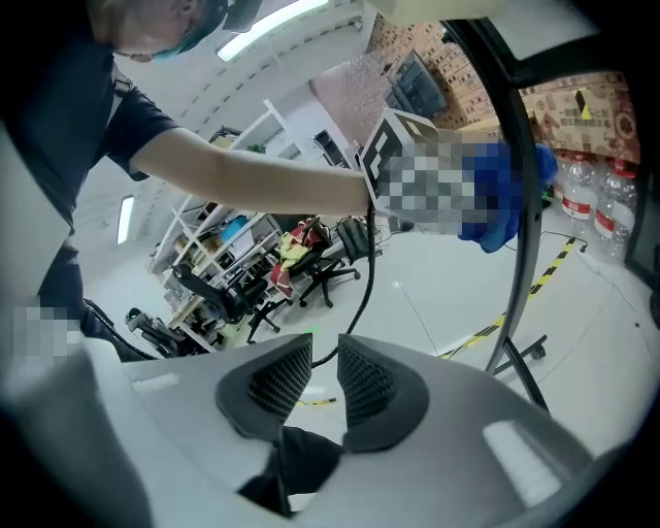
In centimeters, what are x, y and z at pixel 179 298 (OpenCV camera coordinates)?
(-178.1, 46.4, 150.1)

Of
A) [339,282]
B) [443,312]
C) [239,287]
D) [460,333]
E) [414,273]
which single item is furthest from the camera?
[339,282]

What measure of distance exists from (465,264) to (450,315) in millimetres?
382

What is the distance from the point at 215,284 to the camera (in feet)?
6.163

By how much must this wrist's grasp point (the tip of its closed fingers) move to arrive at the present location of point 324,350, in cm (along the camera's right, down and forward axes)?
(0.6, 54.4, 86.0)

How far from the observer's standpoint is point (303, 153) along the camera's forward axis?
140.9 cm

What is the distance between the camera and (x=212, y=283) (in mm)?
1913

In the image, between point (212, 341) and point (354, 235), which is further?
point (212, 341)

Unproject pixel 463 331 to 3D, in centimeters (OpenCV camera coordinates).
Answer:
(62.8, 31.9, 53.5)

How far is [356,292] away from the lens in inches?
49.40

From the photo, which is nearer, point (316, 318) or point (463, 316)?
point (463, 316)

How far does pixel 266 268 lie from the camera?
2.691 m

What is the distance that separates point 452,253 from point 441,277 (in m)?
0.246

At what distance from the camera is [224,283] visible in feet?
5.646

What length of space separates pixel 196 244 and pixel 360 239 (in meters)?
2.319

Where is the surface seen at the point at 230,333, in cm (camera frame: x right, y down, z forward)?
(-131.4, 101.8, 189.2)

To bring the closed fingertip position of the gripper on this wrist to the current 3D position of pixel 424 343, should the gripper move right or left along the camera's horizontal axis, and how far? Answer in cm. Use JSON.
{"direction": "right", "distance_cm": 48.0}

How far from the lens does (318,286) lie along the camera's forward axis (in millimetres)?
1689

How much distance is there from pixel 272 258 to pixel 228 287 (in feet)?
1.600

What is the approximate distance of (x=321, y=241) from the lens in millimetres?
1242

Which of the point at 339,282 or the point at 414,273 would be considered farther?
the point at 339,282

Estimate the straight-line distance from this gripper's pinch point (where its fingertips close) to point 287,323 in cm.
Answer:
151.6

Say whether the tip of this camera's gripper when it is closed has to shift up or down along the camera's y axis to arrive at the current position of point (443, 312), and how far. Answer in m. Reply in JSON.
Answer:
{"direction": "down", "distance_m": 0.214}

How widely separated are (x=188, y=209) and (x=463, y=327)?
10.149 feet

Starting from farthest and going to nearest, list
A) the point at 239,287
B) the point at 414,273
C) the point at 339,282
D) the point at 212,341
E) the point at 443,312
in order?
the point at 212,341
the point at 339,282
the point at 239,287
the point at 414,273
the point at 443,312

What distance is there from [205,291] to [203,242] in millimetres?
1180

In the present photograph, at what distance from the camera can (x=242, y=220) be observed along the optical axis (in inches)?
71.92
